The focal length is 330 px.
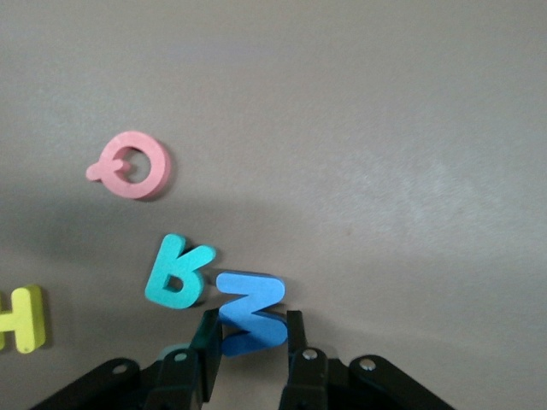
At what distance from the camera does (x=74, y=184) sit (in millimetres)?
166

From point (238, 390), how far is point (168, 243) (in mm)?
82

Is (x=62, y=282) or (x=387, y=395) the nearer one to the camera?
(x=387, y=395)

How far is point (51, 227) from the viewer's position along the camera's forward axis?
166 mm

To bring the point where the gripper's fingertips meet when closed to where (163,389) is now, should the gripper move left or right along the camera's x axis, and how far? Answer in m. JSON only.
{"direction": "left", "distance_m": 0.021}

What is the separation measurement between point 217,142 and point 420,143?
10.3 cm

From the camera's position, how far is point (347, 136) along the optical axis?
0.17 meters

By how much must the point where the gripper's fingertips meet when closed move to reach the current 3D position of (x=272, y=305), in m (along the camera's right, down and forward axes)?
(0.009, -0.010, 0.003)

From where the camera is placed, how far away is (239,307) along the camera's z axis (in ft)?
0.51

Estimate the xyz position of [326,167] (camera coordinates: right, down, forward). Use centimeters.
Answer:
(2.6, -2.0, 16.8)

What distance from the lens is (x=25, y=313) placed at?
0.16 metres

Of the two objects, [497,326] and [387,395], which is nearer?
[387,395]

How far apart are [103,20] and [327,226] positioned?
15.5 centimetres

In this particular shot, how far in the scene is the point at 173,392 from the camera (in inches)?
3.55

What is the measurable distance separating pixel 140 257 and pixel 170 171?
4.6 cm

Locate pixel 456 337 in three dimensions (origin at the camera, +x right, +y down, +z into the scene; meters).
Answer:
(0.093, 0.067, 0.168)

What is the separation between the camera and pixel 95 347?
16.6cm

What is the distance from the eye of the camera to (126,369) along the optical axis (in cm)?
10.7

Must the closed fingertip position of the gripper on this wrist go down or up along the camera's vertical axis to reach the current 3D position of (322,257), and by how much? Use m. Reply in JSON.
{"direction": "up", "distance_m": 0.034}

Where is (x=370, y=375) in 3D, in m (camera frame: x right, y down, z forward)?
(0.030, 0.053, 0.102)

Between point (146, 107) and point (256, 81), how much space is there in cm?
5.7

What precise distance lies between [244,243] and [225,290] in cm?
2.5

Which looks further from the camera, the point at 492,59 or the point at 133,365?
the point at 492,59

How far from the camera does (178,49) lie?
167 millimetres

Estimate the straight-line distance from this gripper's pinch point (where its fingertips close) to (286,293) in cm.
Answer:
2.3
